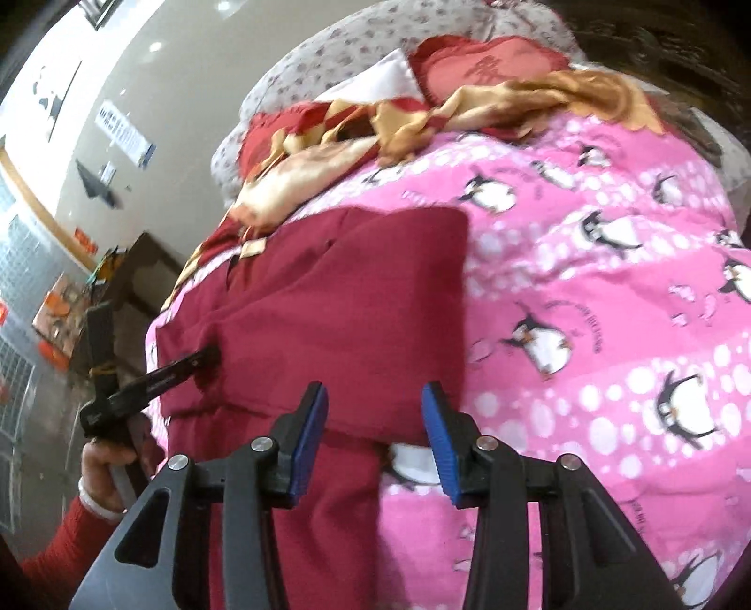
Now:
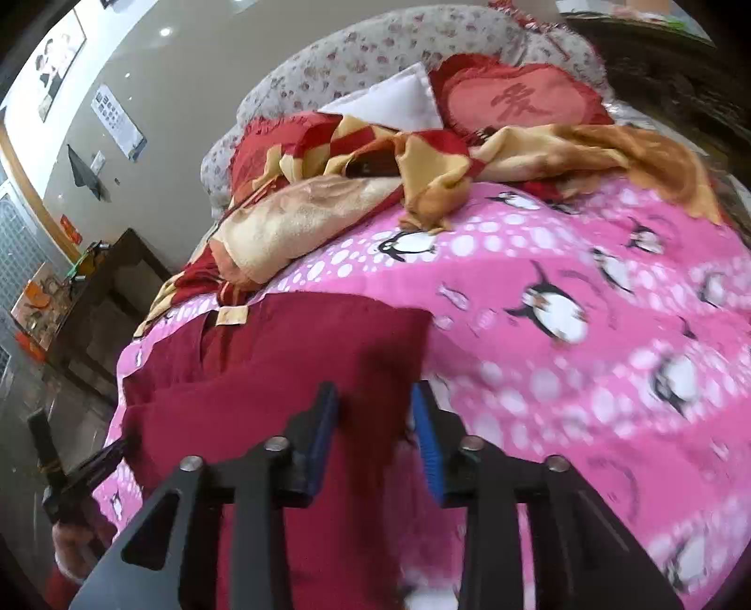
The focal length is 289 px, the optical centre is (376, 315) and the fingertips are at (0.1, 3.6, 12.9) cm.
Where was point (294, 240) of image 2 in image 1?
[299, 188]
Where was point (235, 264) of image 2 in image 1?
[253, 213]
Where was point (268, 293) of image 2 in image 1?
[281, 227]
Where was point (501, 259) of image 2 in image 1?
[447, 169]
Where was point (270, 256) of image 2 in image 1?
[281, 202]
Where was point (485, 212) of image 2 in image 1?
[442, 147]
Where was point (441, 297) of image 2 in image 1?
[406, 200]
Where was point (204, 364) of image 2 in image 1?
[230, 292]
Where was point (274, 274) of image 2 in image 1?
[286, 217]
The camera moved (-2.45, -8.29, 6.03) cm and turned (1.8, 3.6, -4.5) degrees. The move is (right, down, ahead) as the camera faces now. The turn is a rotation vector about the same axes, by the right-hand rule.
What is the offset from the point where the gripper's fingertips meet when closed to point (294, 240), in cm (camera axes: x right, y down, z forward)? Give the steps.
Match in image 1: (299, 188)
Lens distortion: too large to triangulate
Depth by eye ~ 26.5 cm
Right of the camera ~ -8.0 cm
Down from the camera ~ -7.3 cm
From the fingertips = (right, down, depth) - fingertips = (-8.0, -7.3, 26.5) - (0.1, 3.6, 12.9) = (-8.1, -10.9, 13.6) cm
Between the fingers? no
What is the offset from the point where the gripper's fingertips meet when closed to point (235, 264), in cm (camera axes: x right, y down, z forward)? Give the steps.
Match in image 1: (253, 213)
Lens distortion: too large to triangulate
Depth by eye ~ 26.5 cm
Right of the camera ~ -14.3 cm
Down from the camera ~ -5.2 cm
From the fingertips = (right, down, depth) - fingertips = (-14.3, -5.2, 26.5) - (0.1, 3.6, 12.9) = (-14.4, -8.8, 13.6) cm
Between the fingers? no
